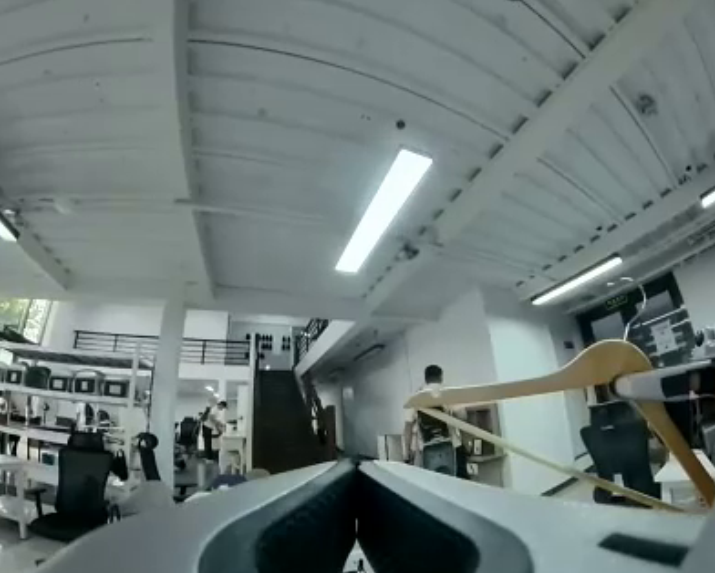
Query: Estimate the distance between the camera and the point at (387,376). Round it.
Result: approx. 5.0 meters
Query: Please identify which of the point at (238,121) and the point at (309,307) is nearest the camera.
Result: the point at (238,121)
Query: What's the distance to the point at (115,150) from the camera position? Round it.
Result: approx. 1.4 meters
